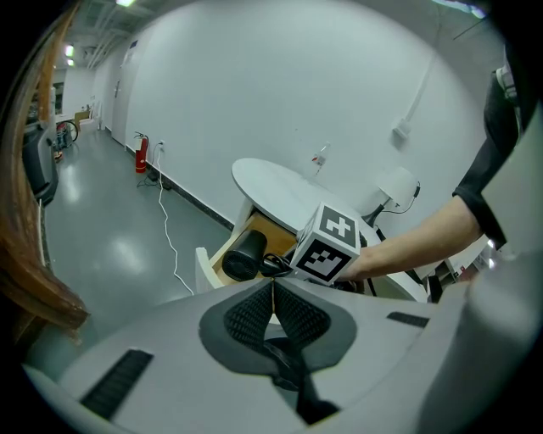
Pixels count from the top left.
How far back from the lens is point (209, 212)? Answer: 1.113 metres
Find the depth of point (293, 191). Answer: 0.438 metres
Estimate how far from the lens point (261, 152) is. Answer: 0.764 metres
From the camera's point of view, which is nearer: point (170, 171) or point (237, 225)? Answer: Point (237, 225)
